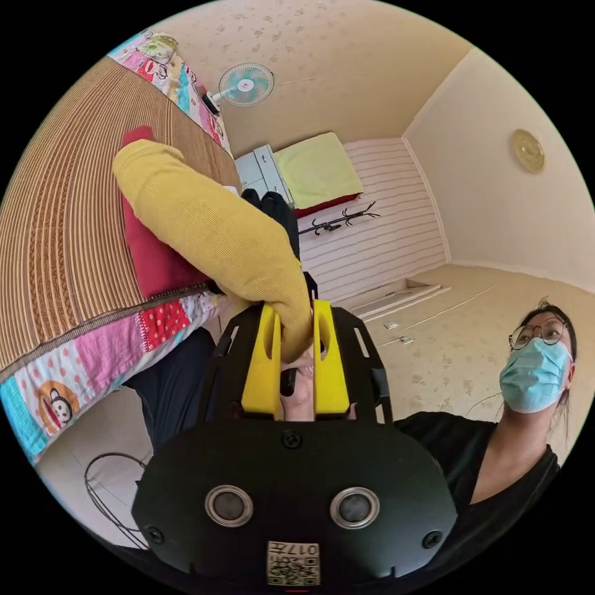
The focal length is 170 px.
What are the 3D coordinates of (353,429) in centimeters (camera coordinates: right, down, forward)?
(1.8, 4.2, 4.8)

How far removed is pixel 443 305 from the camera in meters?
1.403

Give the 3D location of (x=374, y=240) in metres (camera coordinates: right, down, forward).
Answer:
(1.134, -0.984, 2.471)

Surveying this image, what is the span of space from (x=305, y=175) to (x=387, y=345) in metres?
2.092

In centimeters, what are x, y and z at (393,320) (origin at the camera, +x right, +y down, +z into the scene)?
(91.4, 15.8, 159.0)

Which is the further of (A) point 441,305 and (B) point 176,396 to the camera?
(A) point 441,305

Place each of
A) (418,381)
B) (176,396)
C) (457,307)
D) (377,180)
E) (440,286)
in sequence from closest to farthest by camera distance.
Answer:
1. (176,396)
2. (418,381)
3. (457,307)
4. (440,286)
5. (377,180)

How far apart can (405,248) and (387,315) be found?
1.522 meters

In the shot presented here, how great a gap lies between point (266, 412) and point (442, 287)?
2.407 m

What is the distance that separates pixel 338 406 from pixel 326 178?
242.4 centimetres

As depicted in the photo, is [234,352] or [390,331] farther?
[390,331]

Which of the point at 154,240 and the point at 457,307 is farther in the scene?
the point at 457,307

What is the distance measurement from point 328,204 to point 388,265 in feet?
4.468

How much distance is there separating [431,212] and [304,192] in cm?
231.7

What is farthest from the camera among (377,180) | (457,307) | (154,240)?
(377,180)

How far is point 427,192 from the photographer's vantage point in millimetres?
2242

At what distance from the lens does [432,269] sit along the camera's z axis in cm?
256.3

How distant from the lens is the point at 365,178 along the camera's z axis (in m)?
2.217

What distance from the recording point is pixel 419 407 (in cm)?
62.9

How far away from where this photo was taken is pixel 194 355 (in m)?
0.346

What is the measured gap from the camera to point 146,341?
218mm

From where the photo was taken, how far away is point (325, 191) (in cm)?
189.3

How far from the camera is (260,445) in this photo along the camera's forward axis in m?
0.044
